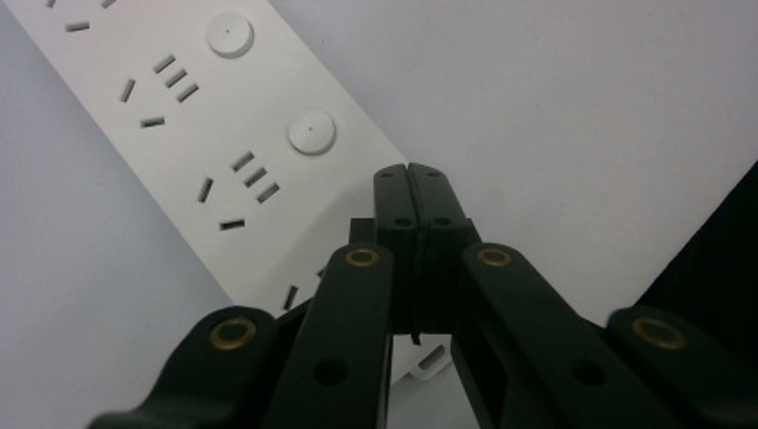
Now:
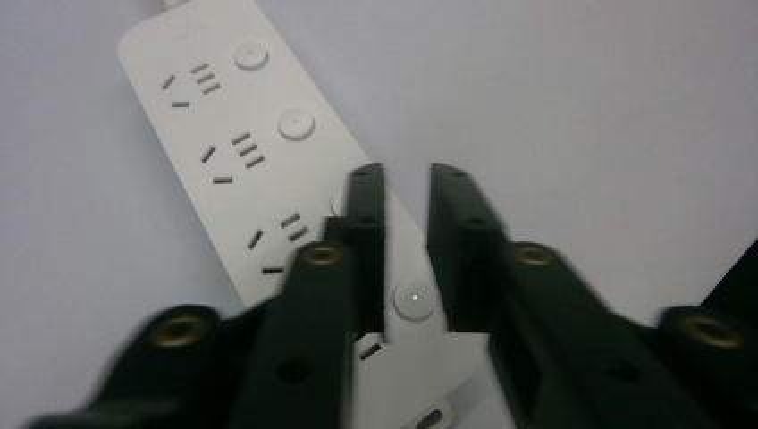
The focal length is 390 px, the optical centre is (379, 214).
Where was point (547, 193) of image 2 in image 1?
[551, 87]
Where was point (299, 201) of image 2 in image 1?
[250, 136]
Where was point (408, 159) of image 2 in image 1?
[380, 63]
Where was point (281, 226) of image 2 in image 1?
[233, 169]
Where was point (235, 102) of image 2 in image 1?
[147, 15]
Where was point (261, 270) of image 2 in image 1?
[219, 226]
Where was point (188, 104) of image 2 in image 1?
[87, 24]
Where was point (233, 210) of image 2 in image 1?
[172, 157]
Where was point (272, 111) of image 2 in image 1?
[197, 21]
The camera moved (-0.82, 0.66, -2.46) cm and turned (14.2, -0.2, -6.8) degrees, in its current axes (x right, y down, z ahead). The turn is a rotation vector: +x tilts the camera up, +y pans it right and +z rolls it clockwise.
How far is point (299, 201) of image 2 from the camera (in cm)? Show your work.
In image 1: (250, 136)
Lens distortion: small
Without the rotation = (250, 136) rotated by (-14.2, 0.2, 6.8) degrees = (259, 219)
Parallax in x = 259 − 299 = -40 px
Pixels from centre = 259 − 379 = -120 px
Depth = (focal length × move right − pixels from centre × move ahead) / parallax = (390 × (-0.82) − (-120) × (-2.46)) / (-40) = (-319.8 − 295.2) / (-40) = -615 / (-40) = 15.4 cm
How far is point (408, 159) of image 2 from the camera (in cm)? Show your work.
In image 1: (380, 63)
Lens distortion: small
Without the rotation = (380, 63) rotated by (-14.2, 0.2, 6.8) degrees = (393, 167)
Parallax in x = 393 − 408 = -15 px
Pixels from centre = 393 − 379 = 14 px
Depth = (focal length × move right − pixels from centre × move ahead) / parallax = (390 × (-0.82) − 14 × (-2.46)) / (-15) = (-319.8 − (-34.44)) / (-15) = -285.36 / (-15) = 19.0 cm
